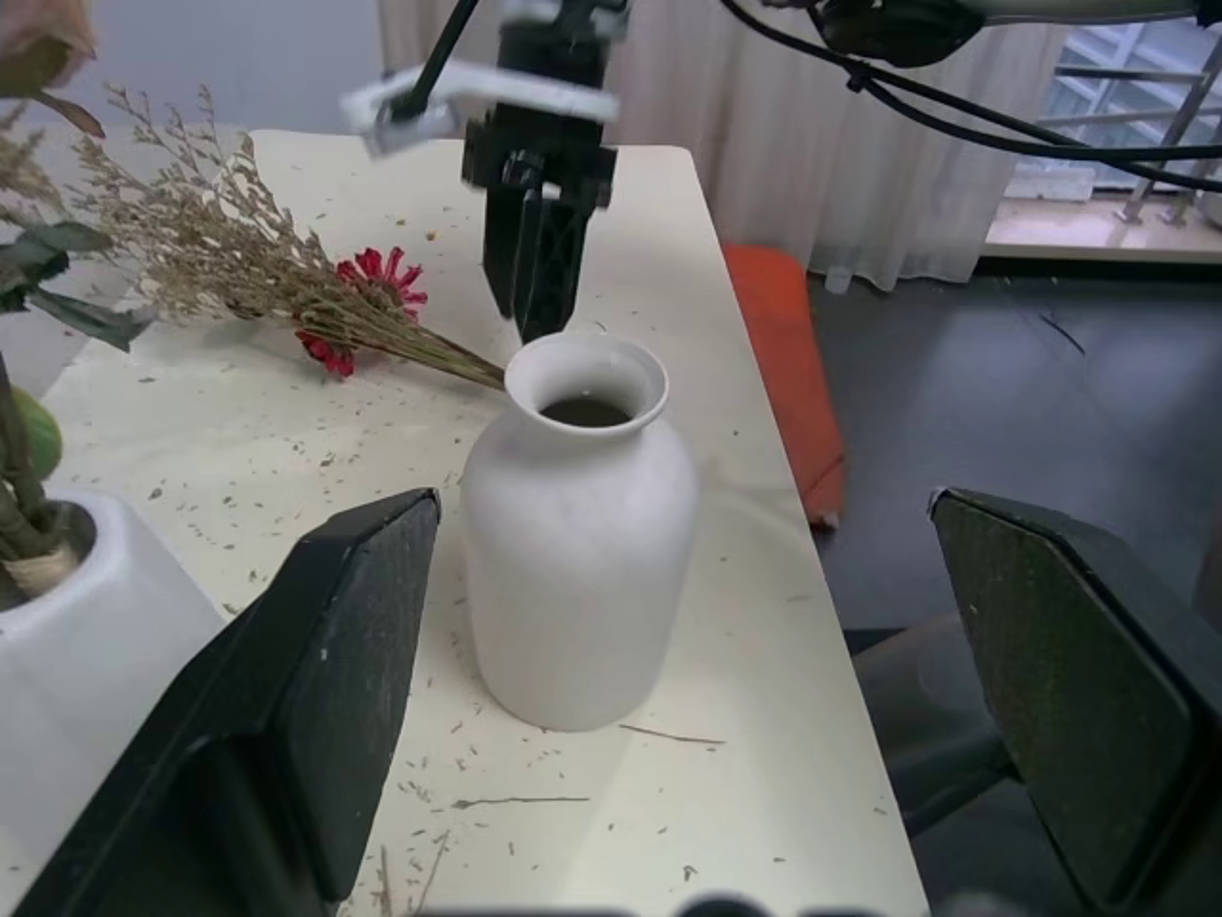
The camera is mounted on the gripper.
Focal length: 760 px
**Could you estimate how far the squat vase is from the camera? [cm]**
21.1 centimetres

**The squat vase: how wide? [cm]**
7.0 centimetres

